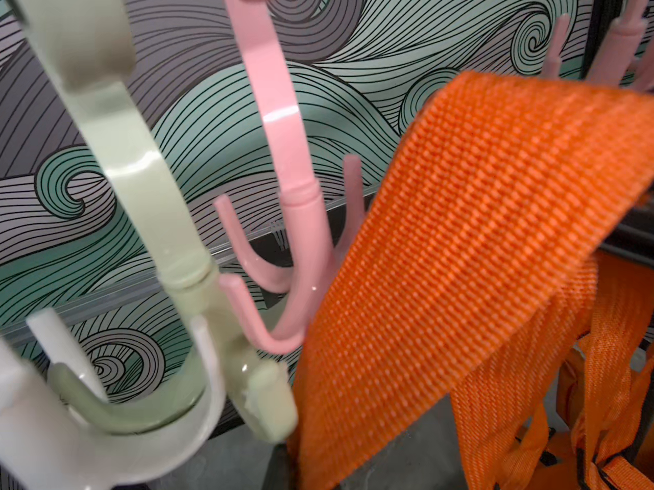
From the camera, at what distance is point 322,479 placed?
0.07 m

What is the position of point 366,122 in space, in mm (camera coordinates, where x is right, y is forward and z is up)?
(65, 621, 200)

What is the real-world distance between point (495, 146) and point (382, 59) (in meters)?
0.59

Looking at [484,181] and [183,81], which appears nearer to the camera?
[484,181]

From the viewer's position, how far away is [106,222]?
1.720ft

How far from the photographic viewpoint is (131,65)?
0.06 metres

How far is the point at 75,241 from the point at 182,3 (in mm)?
366

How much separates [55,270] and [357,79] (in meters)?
0.57

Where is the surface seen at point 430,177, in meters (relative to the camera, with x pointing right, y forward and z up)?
(0.020, 0.069, 0.012)

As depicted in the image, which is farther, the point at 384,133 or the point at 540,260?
the point at 384,133

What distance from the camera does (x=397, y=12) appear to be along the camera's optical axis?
1.868ft

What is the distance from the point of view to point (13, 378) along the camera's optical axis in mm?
56

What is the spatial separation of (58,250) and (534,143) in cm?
64.4

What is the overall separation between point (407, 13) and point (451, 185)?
0.62m

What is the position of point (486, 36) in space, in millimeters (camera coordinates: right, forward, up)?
(274, 639, 337)

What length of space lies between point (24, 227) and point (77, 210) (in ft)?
0.25

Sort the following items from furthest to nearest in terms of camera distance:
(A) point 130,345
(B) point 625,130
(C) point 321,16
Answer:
(A) point 130,345, (C) point 321,16, (B) point 625,130

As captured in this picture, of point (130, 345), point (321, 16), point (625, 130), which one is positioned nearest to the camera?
point (625, 130)

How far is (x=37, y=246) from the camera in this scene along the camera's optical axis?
1.635ft

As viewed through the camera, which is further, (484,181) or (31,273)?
(31,273)

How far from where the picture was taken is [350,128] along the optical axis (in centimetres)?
61.6

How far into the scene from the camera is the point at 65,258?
0.52m

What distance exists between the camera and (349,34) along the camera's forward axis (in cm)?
55.4
